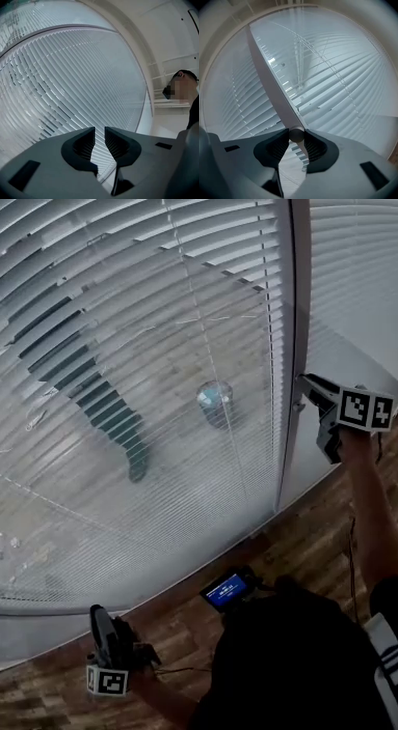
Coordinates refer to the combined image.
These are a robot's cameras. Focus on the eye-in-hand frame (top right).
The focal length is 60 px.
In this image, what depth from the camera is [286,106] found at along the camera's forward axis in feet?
0.357

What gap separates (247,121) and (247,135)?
0.160ft

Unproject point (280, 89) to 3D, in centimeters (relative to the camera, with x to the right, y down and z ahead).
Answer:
(-3.7, -2.1, 11.2)

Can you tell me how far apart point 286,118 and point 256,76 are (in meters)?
0.139

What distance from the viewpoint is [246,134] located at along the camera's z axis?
128 millimetres

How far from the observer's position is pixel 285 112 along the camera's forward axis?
108 mm

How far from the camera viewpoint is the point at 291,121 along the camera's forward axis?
0.348 ft

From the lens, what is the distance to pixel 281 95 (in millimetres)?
111

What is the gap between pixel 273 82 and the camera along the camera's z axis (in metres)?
0.114

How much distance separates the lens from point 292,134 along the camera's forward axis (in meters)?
0.097

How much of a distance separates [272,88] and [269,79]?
2.3 centimetres

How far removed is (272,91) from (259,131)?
0.116 m

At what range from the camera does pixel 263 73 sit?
0.117m

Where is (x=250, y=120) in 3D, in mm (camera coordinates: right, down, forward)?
(-135, 59, 130)
